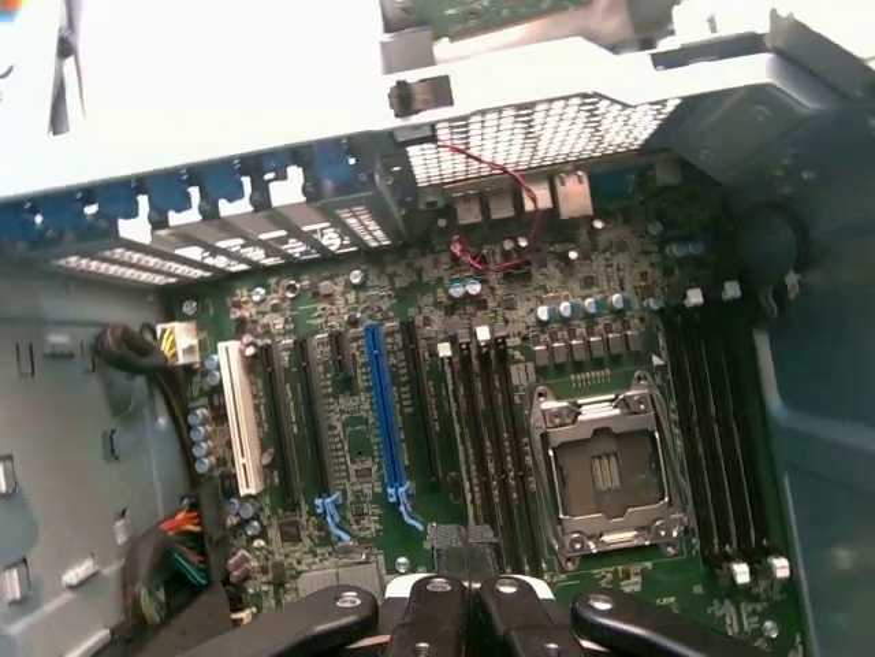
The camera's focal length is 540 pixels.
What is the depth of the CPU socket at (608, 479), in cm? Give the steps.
Physical size ≈ 8.4 cm
Opposite edges: (597, 397), (618, 548)
Size in pixels = √((618 - 597)² + (548 - 397)²) = 152 px
Depth = focal length × physical size / size in pixels = 540 × 8.4 / 152 = 29.8 cm
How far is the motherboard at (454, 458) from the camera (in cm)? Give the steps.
Physical size ≈ 30.9 cm
Opposite edges: (225, 498), (759, 405)
Size in pixels = √((759 - 225)² + (498 - 405)²) = 542 px
Depth = focal length × physical size / size in pixels = 540 × 30.9 / 542 = 30.8 cm
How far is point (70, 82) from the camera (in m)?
0.334
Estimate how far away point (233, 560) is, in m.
0.305
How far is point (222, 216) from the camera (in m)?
0.208
